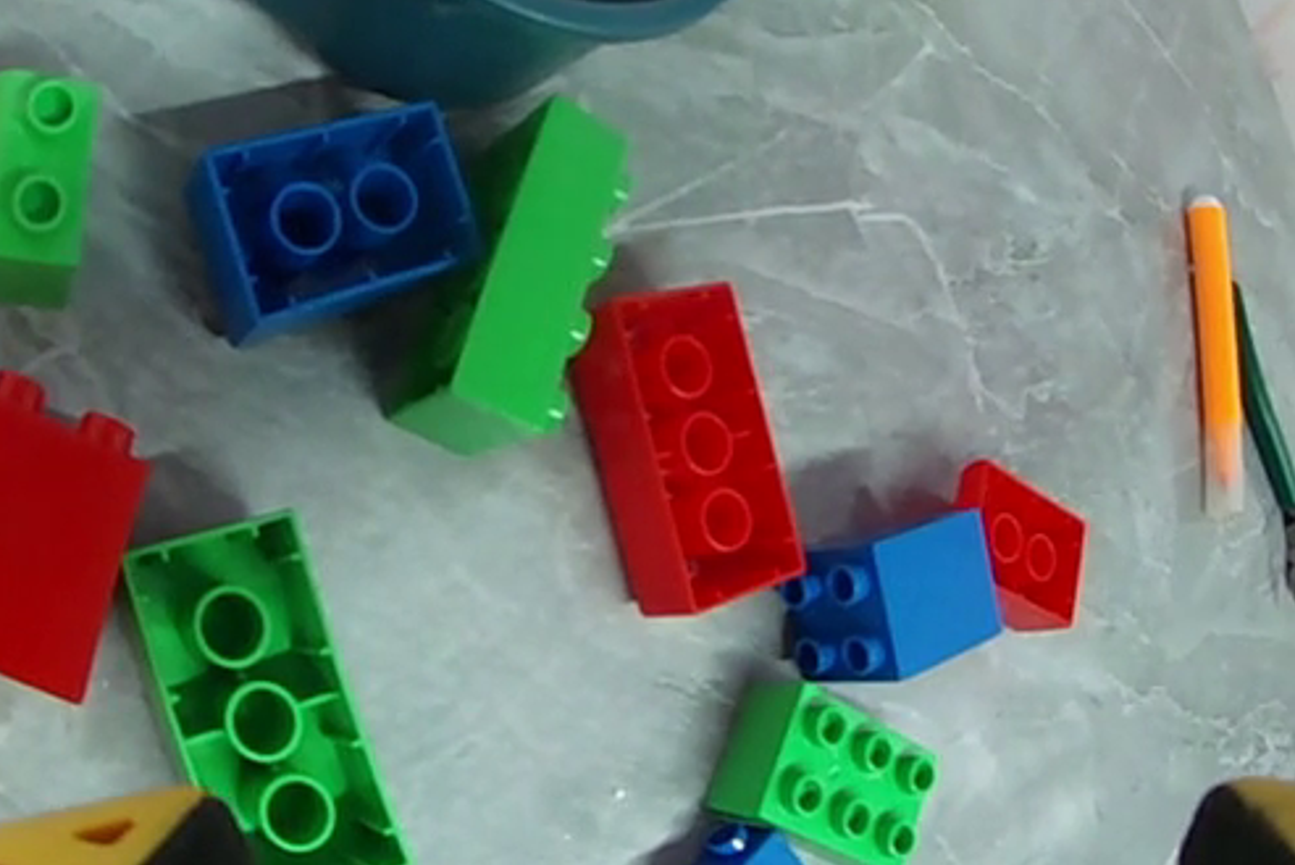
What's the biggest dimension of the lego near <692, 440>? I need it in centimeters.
6.5

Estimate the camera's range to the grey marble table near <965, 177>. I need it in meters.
0.337

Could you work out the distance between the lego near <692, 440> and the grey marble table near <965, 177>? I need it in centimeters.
15.2

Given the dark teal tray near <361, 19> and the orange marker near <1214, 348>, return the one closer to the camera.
dark teal tray

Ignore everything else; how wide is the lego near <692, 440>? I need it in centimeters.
3.7

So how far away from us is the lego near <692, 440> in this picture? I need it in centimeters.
23.0

